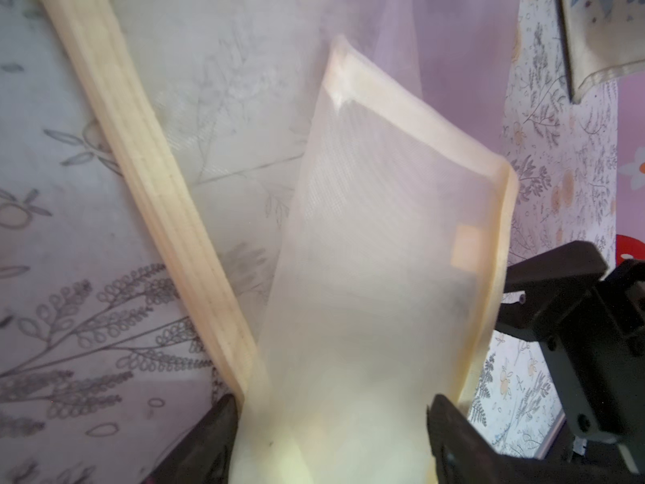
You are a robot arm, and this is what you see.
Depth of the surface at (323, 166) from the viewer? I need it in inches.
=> 4.3 inches from the camera.
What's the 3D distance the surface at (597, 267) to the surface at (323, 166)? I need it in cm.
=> 13.3 centimetres
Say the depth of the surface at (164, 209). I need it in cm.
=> It's about 8.4 centimetres away.
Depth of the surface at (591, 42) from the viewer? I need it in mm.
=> About 254 millimetres from the camera.
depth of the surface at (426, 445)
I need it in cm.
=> Depth: 14.5 centimetres.
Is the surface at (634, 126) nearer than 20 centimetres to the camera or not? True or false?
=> false
